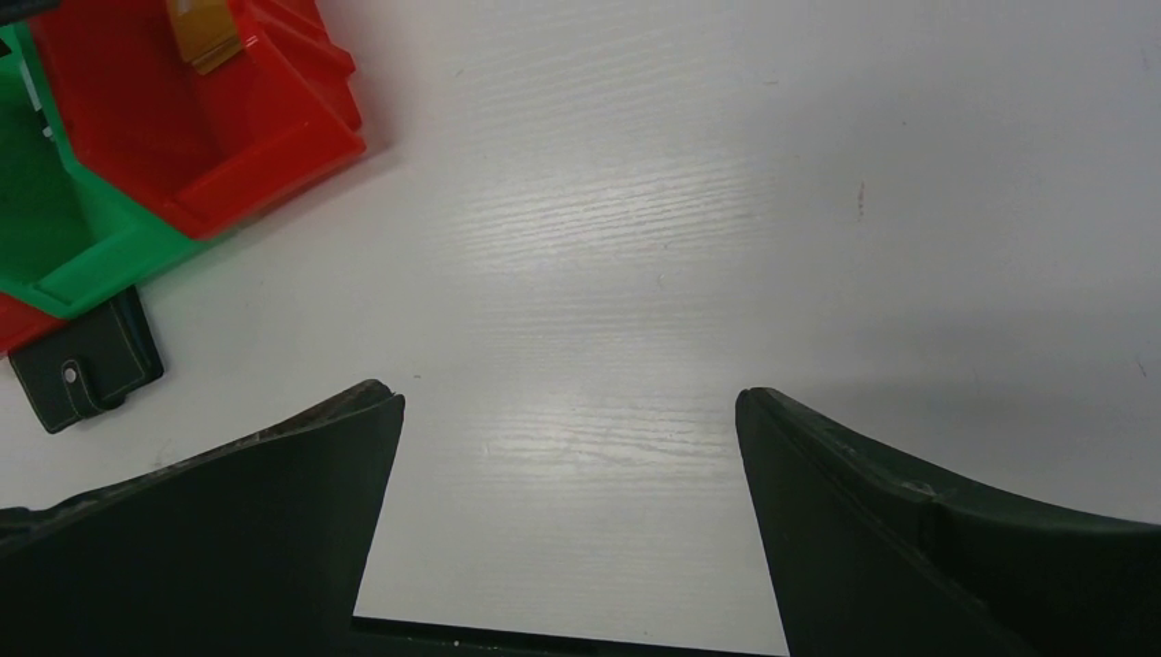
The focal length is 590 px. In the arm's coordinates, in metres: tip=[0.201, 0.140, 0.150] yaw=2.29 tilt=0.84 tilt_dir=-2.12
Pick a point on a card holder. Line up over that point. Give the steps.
Card holder: pixel (85, 363)
Spot straight below the gripper: (661, 341)
Gap right in the picture ≈ -0.369 m
Gap up in the picture ≈ -0.029 m
Picture right, in the arm's axes = (cos(yaw), sin(yaw)) = (cos(2.29), sin(2.29)) = (-0.659, 0.752)
Picture up, in the arm's axes = (-sin(yaw), cos(yaw)) = (-0.752, -0.659)
Move = gap right × picture right + gap up × picture up = -0.369 × (-0.659, 0.752) + (-0.029) × (-0.752, -0.659) = (0.265, -0.258) m
New position = tip + move = (0.201, 0.140) + (0.265, -0.258) = (0.466, -0.118) m
Distance to move = √(0.265² + (-0.258)²) = 0.370 m
Lined up before moving (within 0.02 m)? 0.370 ≥ 0.02, so no
